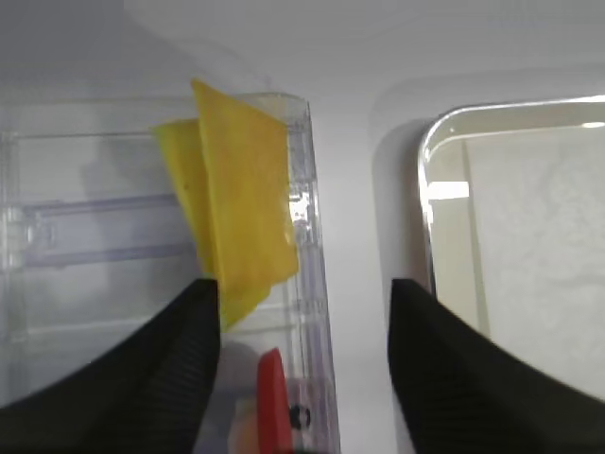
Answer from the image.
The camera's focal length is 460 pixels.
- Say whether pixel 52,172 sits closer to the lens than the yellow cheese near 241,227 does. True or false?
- False
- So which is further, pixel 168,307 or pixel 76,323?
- Pixel 76,323
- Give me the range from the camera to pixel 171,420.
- About 8.2 cm
